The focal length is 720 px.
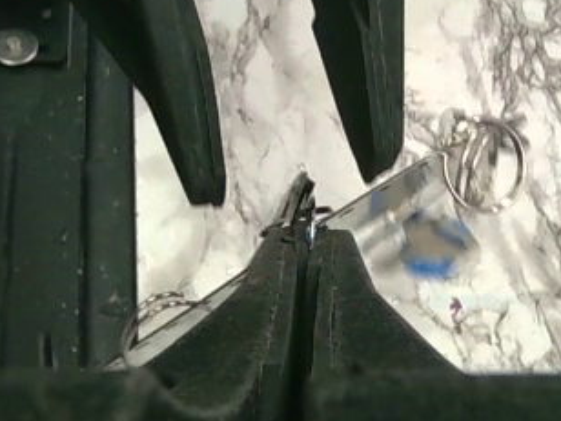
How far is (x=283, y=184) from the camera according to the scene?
0.499 meters

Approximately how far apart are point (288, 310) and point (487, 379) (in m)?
0.066

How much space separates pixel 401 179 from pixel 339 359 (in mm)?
446

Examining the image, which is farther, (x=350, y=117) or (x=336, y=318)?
(x=350, y=117)

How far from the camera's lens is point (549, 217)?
0.529 meters

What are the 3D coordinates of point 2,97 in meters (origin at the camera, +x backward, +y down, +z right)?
(-0.487, -0.076, -0.184)

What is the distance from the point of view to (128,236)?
47.0cm

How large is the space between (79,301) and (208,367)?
15.11 inches

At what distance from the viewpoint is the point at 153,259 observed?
462 mm

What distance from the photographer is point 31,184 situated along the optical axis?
0.467m

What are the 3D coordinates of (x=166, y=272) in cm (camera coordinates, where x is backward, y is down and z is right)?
(-45.9, 3.8, -7.0)

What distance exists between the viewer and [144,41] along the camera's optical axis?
13.2cm

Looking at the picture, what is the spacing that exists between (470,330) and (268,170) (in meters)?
0.176

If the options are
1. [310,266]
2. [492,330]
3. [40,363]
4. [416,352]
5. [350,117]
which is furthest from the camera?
[492,330]

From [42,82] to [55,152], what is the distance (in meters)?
0.054

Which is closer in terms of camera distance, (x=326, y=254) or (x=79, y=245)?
(x=326, y=254)

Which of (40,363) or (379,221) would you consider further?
(379,221)

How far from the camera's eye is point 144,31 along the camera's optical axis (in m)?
0.131

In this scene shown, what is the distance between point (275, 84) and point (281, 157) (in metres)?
0.062

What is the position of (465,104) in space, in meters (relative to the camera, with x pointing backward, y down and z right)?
(-0.558, -0.085, 0.148)

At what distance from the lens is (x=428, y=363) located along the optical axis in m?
0.079

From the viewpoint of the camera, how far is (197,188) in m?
0.141

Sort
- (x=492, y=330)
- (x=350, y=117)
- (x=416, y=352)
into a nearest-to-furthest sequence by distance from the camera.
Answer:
1. (x=416, y=352)
2. (x=350, y=117)
3. (x=492, y=330)
